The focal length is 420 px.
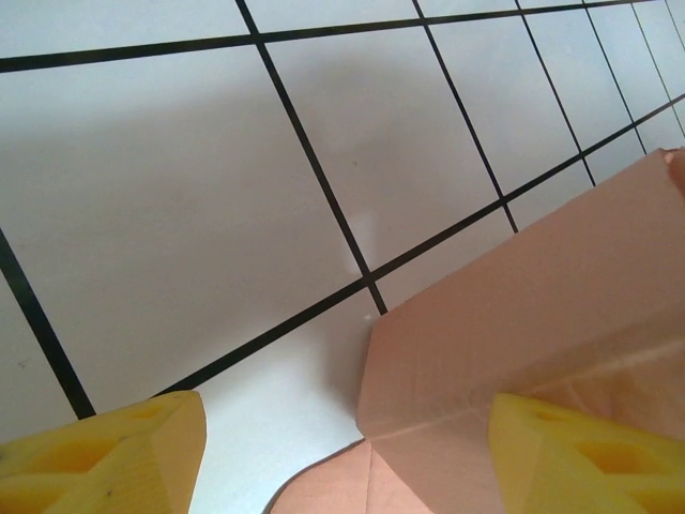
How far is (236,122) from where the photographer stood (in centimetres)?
14.7

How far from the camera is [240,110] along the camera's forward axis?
148mm

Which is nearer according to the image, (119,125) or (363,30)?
(119,125)

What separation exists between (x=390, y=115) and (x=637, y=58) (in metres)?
0.31

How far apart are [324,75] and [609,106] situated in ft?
0.83

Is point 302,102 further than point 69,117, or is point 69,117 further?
point 302,102

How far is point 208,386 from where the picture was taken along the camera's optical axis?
0.12m

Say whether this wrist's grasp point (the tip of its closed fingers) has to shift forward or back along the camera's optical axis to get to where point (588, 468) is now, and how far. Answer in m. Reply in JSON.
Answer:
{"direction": "back", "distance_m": 0.032}

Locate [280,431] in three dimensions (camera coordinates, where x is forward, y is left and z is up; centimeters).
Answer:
(13.4, 1.9, -5.4)

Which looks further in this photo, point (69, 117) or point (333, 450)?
point (333, 450)

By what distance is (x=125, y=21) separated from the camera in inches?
5.23

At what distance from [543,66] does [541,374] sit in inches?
10.13

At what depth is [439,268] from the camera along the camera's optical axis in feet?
0.61

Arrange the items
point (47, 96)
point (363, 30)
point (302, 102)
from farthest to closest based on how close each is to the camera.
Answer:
point (363, 30), point (302, 102), point (47, 96)

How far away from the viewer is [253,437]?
0.424ft

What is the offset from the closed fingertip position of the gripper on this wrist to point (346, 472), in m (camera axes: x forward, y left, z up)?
(0.049, -0.001, -0.038)

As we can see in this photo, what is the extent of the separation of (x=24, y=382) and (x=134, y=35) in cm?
10.7

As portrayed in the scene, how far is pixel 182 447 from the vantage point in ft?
0.27

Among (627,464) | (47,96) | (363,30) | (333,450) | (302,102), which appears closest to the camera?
(627,464)

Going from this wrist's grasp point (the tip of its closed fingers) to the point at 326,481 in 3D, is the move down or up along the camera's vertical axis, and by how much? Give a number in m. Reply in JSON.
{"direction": "down", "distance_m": 0.039}

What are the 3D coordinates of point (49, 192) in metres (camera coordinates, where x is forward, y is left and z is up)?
(0.113, 0.078, 0.018)

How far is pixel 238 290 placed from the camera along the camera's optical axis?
0.14m

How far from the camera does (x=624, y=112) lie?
0.33 meters

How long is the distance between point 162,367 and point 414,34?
18.9cm

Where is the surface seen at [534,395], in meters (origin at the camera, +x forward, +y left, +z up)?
(0.087, -0.040, -0.028)

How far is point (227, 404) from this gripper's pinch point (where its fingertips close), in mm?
50

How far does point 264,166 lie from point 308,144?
0.072ft
